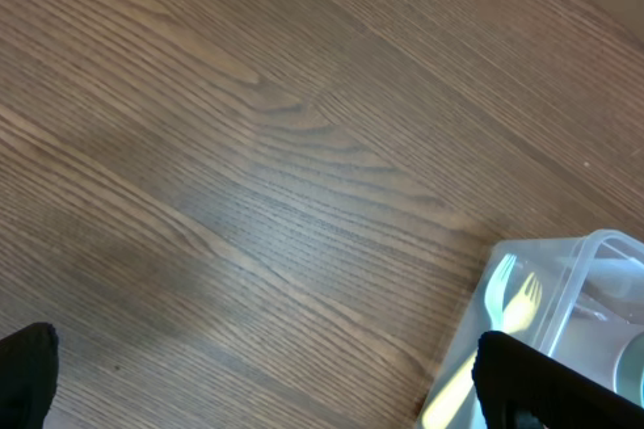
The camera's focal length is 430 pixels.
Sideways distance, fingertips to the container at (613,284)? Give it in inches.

right 11.1

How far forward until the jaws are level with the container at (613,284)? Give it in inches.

8.1

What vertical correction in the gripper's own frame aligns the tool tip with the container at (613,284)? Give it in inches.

down 5.7

